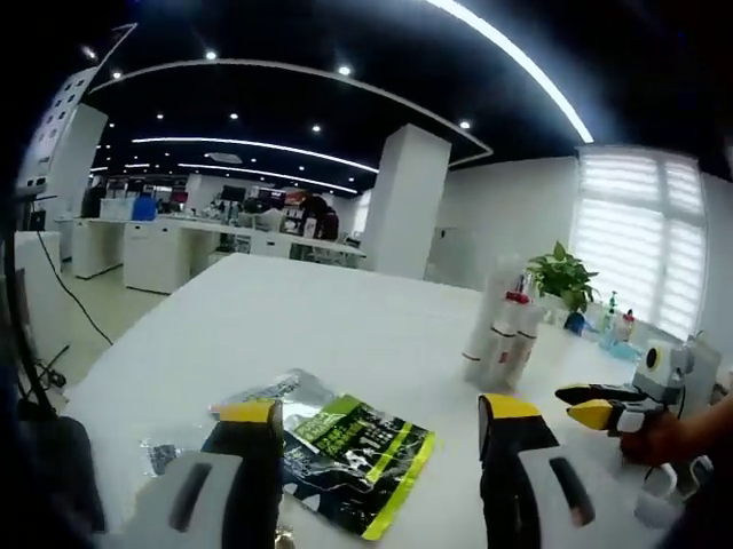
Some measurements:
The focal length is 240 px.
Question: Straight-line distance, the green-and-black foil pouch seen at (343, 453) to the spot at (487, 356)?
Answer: It comes to 0.21 m.

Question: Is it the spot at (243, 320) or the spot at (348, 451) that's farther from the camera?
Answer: My answer is the spot at (243, 320).

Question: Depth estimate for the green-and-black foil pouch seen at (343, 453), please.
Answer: Around 0.14 m.

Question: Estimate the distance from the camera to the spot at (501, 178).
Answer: I'd say 2.76 m.

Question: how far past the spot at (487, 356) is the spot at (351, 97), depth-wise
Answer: That's about 2.21 m.

